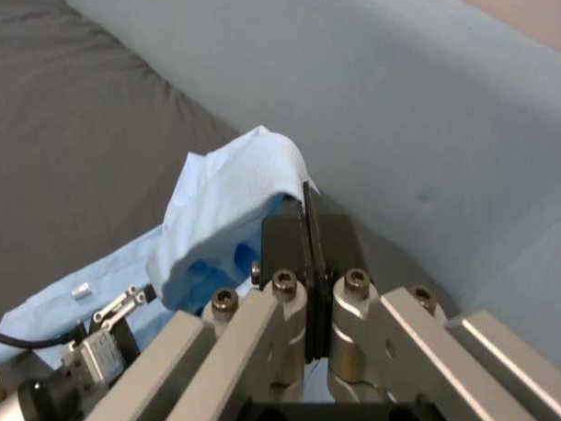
Question: Is the gap between the camera and point (x=425, y=86) smaller than 0.4 meters? (Y/N)
Answer: N

Question: What is the depth value of point (x=349, y=178)? Tell me briefly.
Answer: About 0.705 meters from the camera.

Question: For the log: distance between point (x=425, y=86) and point (x=401, y=33)? Tell me briefly.
Answer: Close to 0.084 meters.

Question: What is the distance between point (x=373, y=351) and point (x=406, y=32), measured point to point? Tell me briefly.
Answer: Somewhere around 0.556 meters.

Question: quick q: point (x=373, y=351) farther from cam than point (x=139, y=241)? (Y/N)
Answer: N

Question: Could you estimate how far point (x=401, y=33) is from the camera? Tell me briefly.
Answer: About 0.536 meters from the camera.

Question: Between point (x=286, y=312) and point (x=406, y=32), which is at greater depth? Tell me briefly.
Answer: Point (x=406, y=32).

